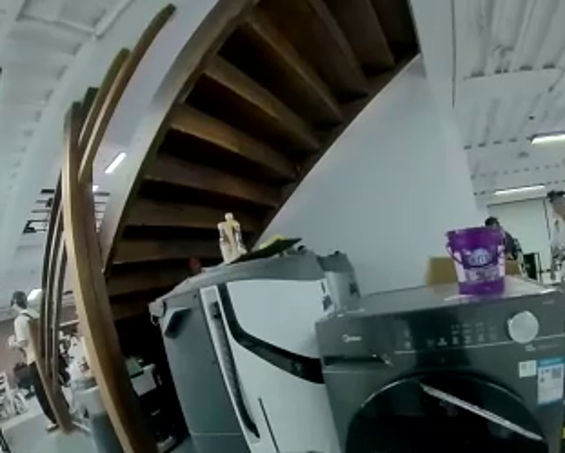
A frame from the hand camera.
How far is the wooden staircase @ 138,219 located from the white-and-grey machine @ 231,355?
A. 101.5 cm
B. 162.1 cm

A. 101.5 cm

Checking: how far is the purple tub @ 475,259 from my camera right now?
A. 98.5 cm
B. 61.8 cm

B. 61.8 cm

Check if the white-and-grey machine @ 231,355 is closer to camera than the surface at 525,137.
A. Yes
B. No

A. Yes

